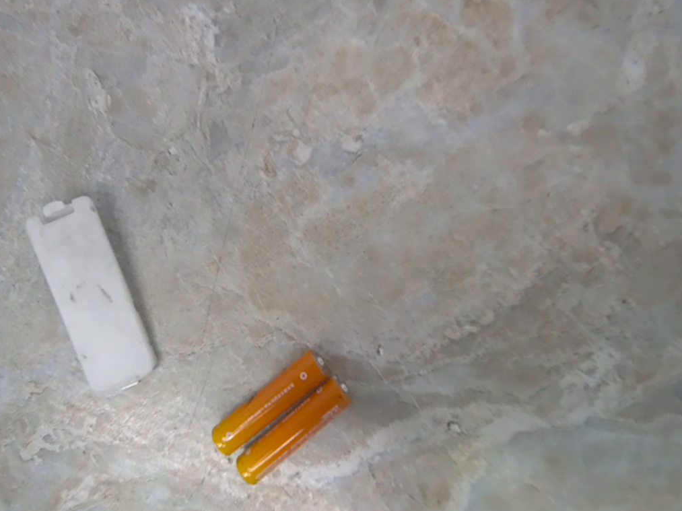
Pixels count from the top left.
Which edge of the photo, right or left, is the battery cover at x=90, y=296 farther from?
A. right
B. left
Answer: A. right
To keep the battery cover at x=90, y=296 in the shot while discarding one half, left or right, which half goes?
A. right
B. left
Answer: A. right
